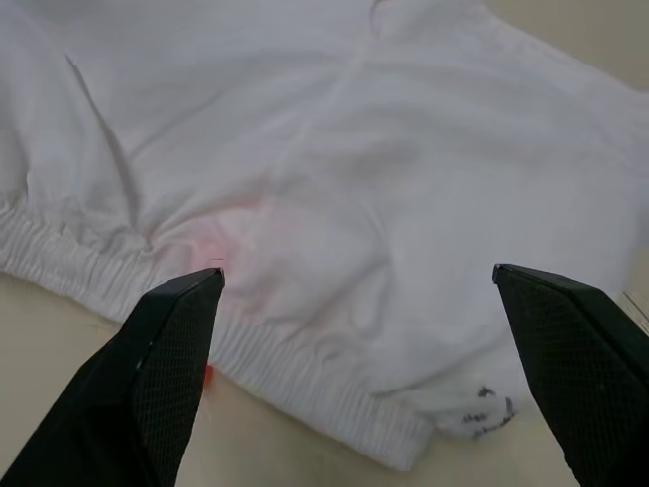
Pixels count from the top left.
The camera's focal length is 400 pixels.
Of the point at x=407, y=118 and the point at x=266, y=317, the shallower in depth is the point at x=266, y=317.
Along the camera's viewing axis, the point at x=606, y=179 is 29.0 cm out.
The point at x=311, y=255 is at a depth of 19.1 cm.
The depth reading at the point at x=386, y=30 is 28.5 cm.
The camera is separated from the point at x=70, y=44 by 20.3 cm.
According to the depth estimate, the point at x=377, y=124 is 24.3 cm from the camera.
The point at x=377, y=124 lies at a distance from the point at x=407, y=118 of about 2.4 cm.
